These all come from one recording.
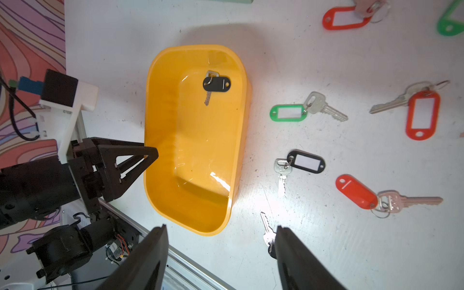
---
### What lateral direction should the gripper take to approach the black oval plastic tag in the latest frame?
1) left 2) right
2

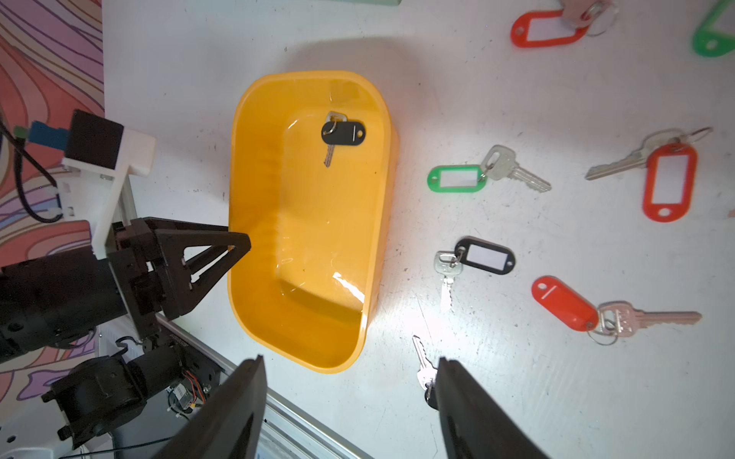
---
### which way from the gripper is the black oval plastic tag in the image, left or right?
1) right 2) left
1

